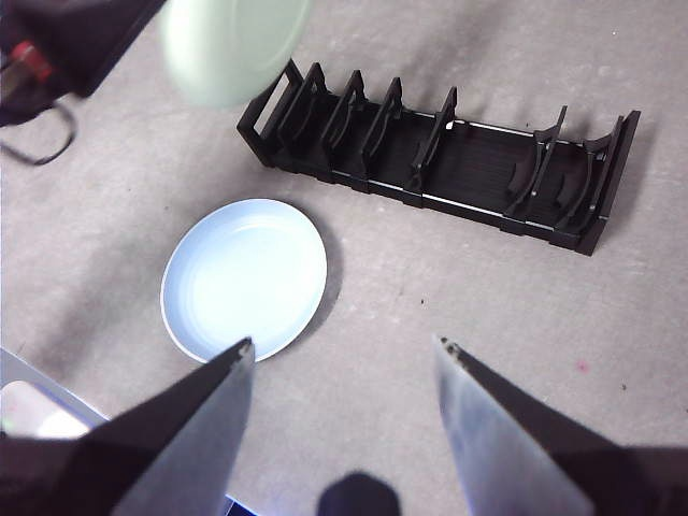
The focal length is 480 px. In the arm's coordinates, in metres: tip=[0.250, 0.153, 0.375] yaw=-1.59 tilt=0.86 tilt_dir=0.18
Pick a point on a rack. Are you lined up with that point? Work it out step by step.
Rack: at (567, 206)
Where the gripper would land if it went straight down: (436, 456)
Error right in the picture: about 0.148 m
Error up in the picture: about 0.229 m
Picture right, in the arm's axes = (cos(yaw), sin(yaw)) = (cos(-1.59), sin(-1.59)) = (-0.019, -1.000)
Picture up, in the arm's axes = (-sin(yaw), cos(yaw)) = (1.000, -0.019)
Move = error right * picture right + error up * picture up = 0.148 * (-0.019, -1.000) + 0.229 * (1.000, -0.019) = (0.226, -0.152) m
New position = tip + move = (0.250, 0.153) + (0.226, -0.152) = (0.476, 0.001) m
Length of the move = sqrt(0.226^2 + (-0.152)^2) = 0.272 m
Lined up (within 0.02 m)? 0.272 >= 0.02, so no
